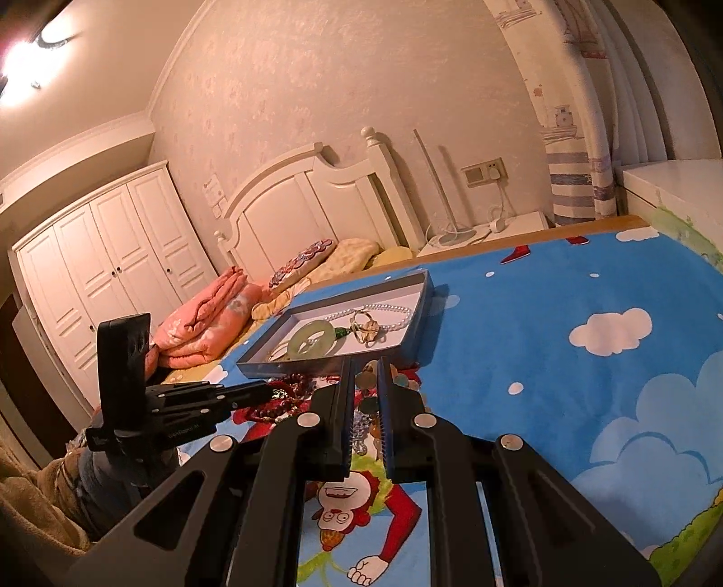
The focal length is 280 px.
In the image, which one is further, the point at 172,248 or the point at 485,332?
the point at 172,248

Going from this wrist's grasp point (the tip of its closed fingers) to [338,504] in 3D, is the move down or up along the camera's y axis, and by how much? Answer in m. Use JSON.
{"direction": "down", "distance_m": 0.119}

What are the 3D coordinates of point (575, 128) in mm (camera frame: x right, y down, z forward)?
(551, -442, 463)

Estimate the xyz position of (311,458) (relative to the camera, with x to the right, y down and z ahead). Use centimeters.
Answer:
(-1.5, 4.5, 6.8)

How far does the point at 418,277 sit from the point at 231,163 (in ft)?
5.73

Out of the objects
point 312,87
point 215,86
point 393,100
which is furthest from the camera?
point 215,86

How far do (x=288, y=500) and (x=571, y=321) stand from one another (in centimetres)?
27.4

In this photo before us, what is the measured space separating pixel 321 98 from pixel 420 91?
1.624 ft

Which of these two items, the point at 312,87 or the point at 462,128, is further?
the point at 312,87

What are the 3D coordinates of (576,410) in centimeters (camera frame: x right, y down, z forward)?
(15.0, 7.9, 14.2)

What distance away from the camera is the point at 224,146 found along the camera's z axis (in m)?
1.52

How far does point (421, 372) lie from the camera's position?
266 millimetres

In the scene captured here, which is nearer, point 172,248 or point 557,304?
point 557,304

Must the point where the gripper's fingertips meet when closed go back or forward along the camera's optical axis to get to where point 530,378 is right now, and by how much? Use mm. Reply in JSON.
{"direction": "forward", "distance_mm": 62}

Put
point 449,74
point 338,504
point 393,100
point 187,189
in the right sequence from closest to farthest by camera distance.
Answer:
point 338,504, point 449,74, point 393,100, point 187,189

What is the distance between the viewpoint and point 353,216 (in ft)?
4.32

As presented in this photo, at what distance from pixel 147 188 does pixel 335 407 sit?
2783mm

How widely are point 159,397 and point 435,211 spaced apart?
117.7 centimetres

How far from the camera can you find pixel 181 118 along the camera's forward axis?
1.55 m

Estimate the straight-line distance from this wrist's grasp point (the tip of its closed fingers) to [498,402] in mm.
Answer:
130

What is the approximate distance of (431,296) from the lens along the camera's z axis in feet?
1.26

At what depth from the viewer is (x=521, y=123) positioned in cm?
76.9

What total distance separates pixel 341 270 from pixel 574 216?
88.3cm

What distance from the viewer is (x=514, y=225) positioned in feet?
2.92

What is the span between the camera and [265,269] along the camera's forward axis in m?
1.89

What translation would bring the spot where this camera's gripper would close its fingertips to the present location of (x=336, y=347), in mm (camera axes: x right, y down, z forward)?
(-39, 31, 255)

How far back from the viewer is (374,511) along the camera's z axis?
5.99 inches
